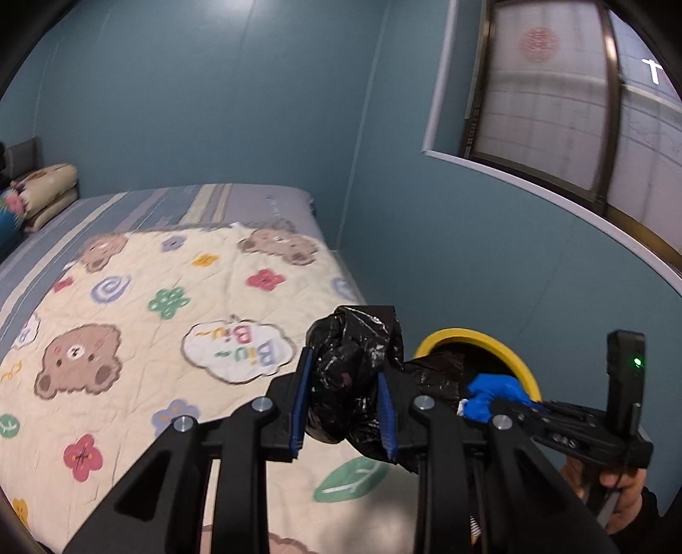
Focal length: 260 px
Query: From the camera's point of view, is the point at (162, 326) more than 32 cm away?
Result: Yes
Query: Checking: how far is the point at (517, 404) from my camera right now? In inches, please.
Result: Approx. 7.2 in
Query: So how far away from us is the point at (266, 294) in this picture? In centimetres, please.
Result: Approx. 53.3 cm
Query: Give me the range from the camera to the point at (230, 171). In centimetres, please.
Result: Approx. 145.8 cm
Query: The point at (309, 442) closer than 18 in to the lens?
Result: Yes
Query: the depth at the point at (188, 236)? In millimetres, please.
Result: Approx. 665 mm
